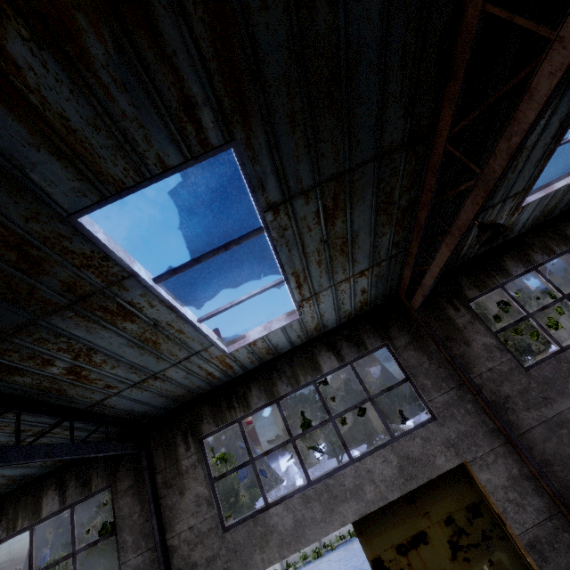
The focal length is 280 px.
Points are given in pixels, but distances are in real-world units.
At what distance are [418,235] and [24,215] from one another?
6.20 metres

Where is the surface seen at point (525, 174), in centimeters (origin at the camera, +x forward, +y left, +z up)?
(611, -516, 238)

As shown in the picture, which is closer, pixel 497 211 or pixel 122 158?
pixel 122 158

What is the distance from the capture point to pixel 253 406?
7520 millimetres

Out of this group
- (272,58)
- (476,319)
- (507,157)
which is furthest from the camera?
(476,319)

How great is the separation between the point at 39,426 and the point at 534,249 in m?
13.0

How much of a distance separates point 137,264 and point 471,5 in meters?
4.98

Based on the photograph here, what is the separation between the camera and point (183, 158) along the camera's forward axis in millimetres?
3084

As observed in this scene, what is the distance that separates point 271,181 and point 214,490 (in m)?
7.21

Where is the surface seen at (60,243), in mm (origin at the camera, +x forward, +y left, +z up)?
(3242, 2558, 471)

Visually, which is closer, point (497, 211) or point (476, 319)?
point (497, 211)

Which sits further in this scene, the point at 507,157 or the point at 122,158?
the point at 507,157

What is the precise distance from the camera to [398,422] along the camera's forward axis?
25609 millimetres

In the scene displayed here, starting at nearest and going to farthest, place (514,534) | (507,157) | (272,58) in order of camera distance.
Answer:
(272,58), (507,157), (514,534)

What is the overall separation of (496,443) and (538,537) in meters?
1.61

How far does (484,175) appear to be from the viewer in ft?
12.5

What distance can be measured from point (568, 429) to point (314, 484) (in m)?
5.68

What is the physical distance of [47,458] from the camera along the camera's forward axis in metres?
4.86

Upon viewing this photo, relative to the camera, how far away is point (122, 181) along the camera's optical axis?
3.02 metres

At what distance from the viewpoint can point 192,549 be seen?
638 centimetres

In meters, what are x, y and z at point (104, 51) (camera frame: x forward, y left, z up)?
(2.25, 1.43, 1.85)

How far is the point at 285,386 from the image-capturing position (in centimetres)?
761

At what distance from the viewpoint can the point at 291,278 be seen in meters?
5.53
